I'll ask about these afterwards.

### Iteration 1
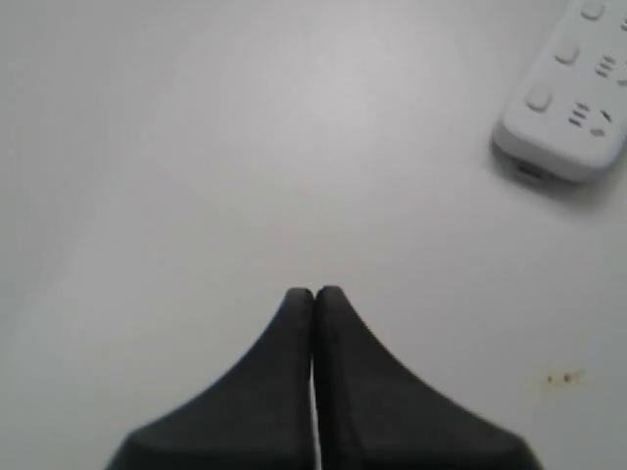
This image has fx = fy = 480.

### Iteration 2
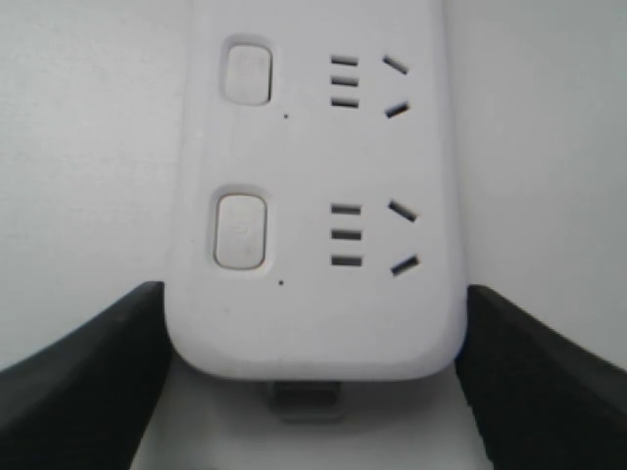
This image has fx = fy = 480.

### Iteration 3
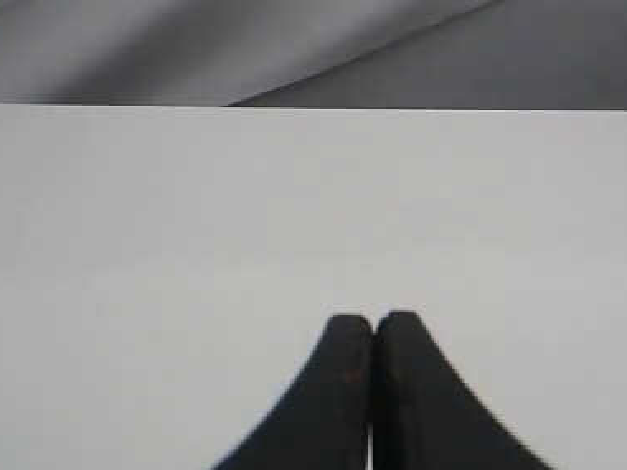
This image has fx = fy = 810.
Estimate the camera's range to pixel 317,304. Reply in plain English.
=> The camera is separated from pixel 317,304 by 46.3 cm.
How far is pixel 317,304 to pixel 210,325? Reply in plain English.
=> Pixel 317,304 and pixel 210,325 sit about 6.0 cm from each other.
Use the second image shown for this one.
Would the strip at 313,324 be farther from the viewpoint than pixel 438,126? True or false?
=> false
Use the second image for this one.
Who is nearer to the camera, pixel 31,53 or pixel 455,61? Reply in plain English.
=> The nearer to the camera, of pixel 31,53 and pixel 455,61, is pixel 31,53.
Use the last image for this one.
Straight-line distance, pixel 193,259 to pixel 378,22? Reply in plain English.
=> The real-world distance between pixel 193,259 and pixel 378,22 is approximately 52.1 cm.
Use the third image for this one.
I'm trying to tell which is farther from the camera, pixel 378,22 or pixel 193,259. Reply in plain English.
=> Comparing pixel 193,259 and pixel 378,22, the more distant object is pixel 378,22.
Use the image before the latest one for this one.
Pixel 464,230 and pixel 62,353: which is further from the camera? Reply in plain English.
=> Of pixel 464,230 and pixel 62,353, the one farther from the camera is pixel 464,230.
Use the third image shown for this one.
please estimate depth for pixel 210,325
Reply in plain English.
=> Pixel 210,325 lies at roughly 44.8 cm from the camera.
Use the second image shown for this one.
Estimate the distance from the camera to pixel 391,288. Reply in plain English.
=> The photo places pixel 391,288 at a depth of 10.0 cm.
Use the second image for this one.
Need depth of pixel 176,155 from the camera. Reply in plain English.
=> The photo places pixel 176,155 at a depth of 13.5 cm.
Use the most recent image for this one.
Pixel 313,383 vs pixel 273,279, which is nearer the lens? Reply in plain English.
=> From the camera's viewpoint, the closer of pixel 313,383 and pixel 273,279 is pixel 313,383.
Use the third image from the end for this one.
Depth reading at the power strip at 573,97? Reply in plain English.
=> The distance from the camera to the power strip at 573,97 is 30.2 cm.
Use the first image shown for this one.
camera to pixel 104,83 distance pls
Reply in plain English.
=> From the lens, pixel 104,83 is about 38.7 cm away.
